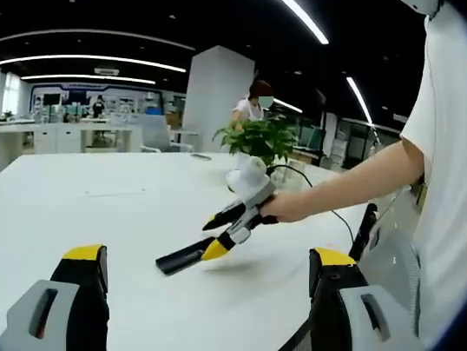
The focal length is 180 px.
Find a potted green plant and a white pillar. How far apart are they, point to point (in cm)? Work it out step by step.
Potted green plant: pixel (269, 138), depth ≈ 75.7 cm
White pillar: pixel (221, 73), depth ≈ 298.8 cm
Difference in the image plane ≈ 139.2 cm
Depth difference = 298.8 − 75.7 = 223.1 cm
Total distance = √(difference in the image plane² + depth difference²) = √(139.2² + 223.1²) = 263.0 cm
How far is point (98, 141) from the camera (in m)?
3.58
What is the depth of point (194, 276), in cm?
27.8
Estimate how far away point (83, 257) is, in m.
0.07
